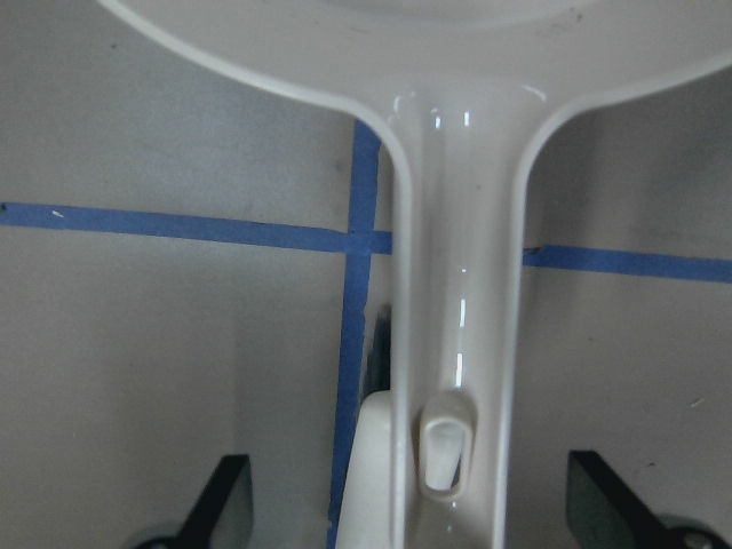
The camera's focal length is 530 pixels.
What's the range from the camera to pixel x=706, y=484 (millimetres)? 263
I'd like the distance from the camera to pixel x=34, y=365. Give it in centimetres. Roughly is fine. 24
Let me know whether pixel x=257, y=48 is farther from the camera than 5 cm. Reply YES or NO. YES
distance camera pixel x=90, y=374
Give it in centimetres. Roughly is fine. 24
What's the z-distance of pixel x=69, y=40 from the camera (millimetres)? 172
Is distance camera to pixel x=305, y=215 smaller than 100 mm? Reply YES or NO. NO
